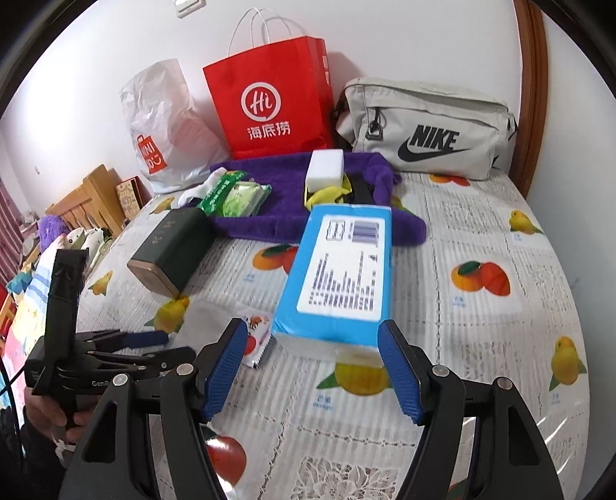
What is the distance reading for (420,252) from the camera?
271 millimetres

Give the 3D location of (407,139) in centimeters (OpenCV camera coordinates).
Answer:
(16.5, -21.4, 35.4)

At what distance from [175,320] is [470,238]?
40.4 cm

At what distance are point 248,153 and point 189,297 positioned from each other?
34.7 centimetres

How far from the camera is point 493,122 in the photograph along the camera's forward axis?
28.9cm

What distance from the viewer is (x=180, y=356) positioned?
176 millimetres

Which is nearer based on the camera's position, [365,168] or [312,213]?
[312,213]

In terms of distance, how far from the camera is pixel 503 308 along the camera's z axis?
0.642ft

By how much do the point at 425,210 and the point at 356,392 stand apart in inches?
10.76

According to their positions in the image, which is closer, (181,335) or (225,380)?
(225,380)

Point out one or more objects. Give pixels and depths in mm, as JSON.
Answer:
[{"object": "small snack sachet", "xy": [255, 339], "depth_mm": 220}, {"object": "white sponge", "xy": [325, 169], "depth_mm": 326}, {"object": "white Miniso bag", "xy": [166, 130], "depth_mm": 366}, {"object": "grey Nike bag", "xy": [427, 130], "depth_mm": 332}, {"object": "white sock", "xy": [192, 192], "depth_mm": 367}, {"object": "blue tissue pack", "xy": [341, 265], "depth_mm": 201}]

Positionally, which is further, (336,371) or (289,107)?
(289,107)

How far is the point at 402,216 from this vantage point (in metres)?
0.27

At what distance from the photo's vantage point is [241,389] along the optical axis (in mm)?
192

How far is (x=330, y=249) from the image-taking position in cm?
21.4

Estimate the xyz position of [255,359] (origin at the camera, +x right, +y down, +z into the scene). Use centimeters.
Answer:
(-5.4, 9.2, 20.6)

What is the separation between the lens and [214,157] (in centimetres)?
47.9

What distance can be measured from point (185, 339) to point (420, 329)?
0.833ft
